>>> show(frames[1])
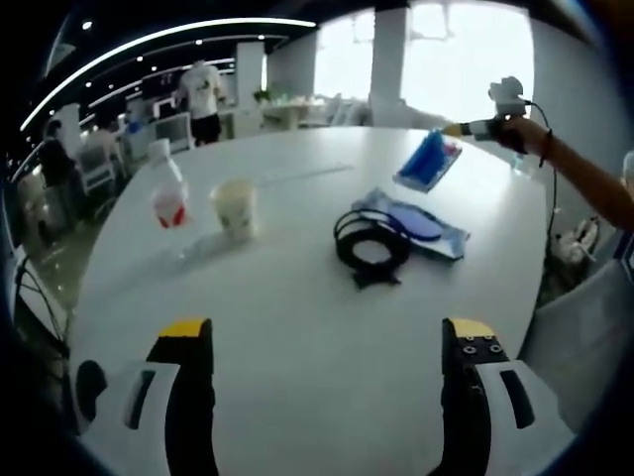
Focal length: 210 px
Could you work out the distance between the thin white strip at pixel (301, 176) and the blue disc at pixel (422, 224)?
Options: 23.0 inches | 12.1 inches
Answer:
12.1 inches
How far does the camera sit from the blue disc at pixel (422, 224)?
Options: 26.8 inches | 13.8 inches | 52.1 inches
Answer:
13.8 inches
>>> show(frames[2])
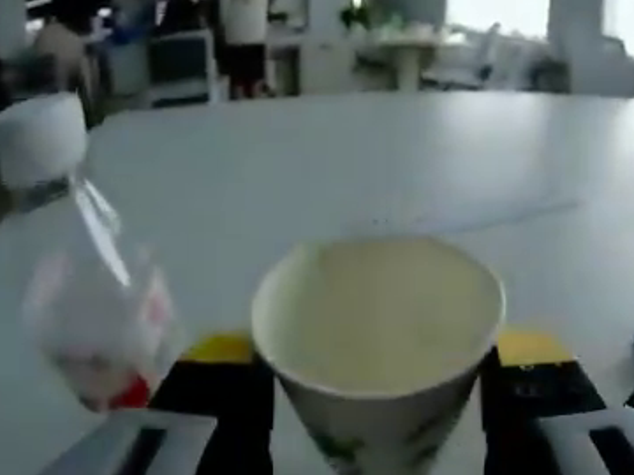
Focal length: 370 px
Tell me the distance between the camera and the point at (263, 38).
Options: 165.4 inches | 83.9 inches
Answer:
83.9 inches
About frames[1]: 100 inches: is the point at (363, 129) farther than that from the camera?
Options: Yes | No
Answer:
No
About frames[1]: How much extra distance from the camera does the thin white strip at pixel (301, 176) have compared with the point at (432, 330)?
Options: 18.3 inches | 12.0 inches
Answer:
12.0 inches
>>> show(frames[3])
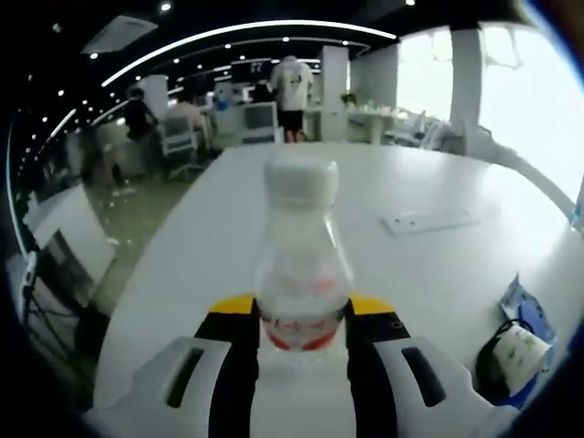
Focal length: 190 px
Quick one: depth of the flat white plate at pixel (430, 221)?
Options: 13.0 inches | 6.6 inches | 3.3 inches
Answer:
13.0 inches
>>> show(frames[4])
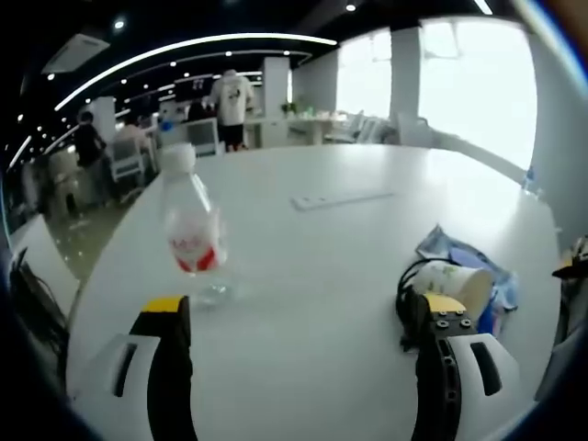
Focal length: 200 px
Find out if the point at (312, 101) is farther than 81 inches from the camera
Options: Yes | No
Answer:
Yes
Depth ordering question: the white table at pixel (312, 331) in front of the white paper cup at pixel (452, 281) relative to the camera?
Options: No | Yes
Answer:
No
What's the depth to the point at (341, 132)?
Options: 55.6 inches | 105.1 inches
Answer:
105.1 inches
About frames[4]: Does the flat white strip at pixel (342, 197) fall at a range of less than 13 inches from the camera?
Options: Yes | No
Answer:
No
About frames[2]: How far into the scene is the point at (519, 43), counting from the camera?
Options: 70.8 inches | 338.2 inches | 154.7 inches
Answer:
70.8 inches
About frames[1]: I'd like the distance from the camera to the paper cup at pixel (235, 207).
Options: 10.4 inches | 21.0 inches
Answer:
10.4 inches
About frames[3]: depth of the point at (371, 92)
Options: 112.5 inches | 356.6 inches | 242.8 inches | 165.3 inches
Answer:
165.3 inches
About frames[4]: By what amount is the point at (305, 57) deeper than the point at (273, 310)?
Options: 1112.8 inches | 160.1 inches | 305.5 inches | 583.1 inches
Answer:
160.1 inches
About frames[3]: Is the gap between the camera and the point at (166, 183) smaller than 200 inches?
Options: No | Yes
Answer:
Yes
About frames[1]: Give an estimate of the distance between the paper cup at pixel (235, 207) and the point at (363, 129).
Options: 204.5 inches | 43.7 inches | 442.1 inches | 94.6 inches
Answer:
43.7 inches
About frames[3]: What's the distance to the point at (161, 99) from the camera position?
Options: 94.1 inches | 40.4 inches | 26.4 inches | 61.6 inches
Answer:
94.1 inches
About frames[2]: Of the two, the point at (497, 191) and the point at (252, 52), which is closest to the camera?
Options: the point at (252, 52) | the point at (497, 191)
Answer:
the point at (497, 191)
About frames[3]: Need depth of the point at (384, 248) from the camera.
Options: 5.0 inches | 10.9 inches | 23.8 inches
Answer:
10.9 inches
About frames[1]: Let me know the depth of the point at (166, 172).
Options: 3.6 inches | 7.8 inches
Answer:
7.8 inches
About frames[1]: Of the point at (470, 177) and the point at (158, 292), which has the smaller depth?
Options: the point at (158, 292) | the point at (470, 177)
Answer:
the point at (158, 292)
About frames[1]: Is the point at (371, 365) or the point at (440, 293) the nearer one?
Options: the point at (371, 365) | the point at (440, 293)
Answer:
the point at (371, 365)
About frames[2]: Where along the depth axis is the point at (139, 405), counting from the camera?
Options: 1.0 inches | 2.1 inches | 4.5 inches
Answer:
4.5 inches
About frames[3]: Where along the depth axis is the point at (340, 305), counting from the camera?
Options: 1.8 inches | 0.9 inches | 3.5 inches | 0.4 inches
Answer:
3.5 inches
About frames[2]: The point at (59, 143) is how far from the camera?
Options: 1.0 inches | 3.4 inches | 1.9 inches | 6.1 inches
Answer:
3.4 inches
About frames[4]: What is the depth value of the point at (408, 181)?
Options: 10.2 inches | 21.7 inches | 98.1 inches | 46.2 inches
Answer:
21.7 inches
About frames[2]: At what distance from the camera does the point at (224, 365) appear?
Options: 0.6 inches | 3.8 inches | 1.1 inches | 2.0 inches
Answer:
3.8 inches
